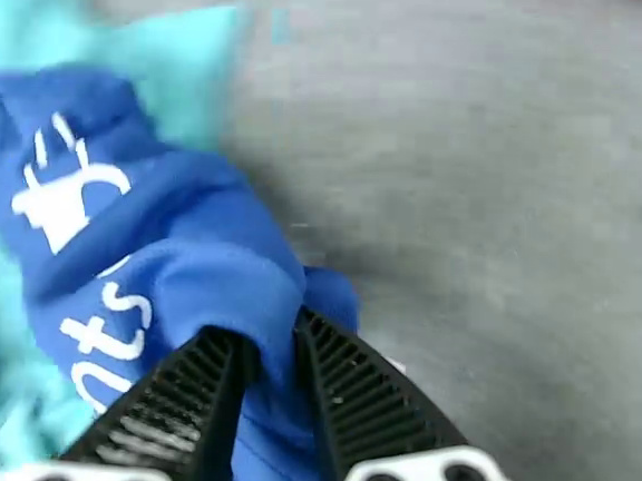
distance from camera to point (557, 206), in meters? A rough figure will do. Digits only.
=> 0.28
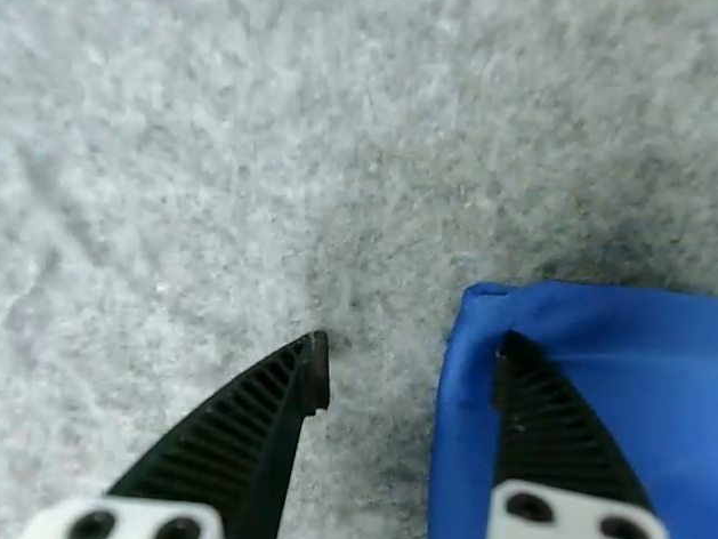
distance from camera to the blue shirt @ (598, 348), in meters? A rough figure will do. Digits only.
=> 0.12
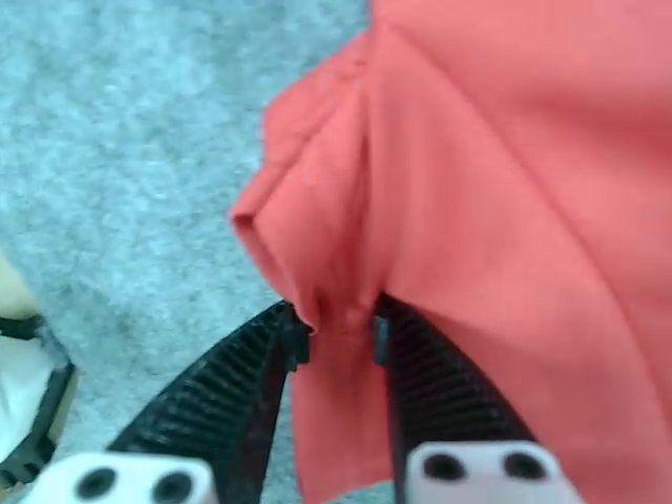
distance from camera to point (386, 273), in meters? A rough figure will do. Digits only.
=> 0.12
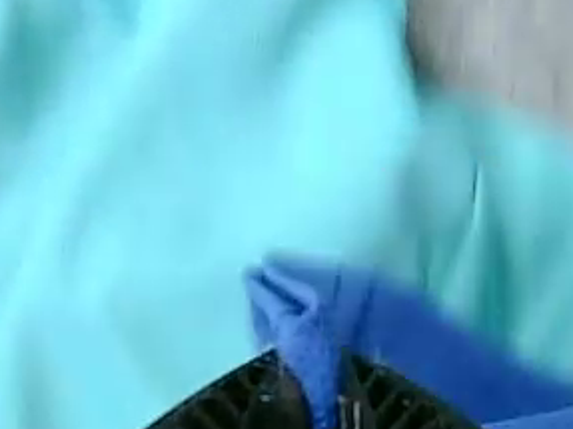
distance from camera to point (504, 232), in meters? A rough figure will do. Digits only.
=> 0.22
